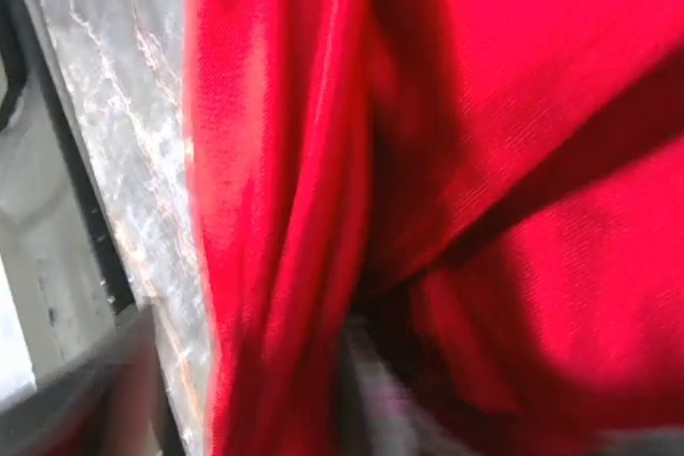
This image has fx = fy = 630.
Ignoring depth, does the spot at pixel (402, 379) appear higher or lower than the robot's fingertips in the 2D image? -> lower
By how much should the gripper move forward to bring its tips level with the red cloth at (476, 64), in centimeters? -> 1.3 centimetres
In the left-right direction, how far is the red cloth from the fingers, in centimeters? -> 4.2 centimetres to the right
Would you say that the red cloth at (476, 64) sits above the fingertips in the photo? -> yes
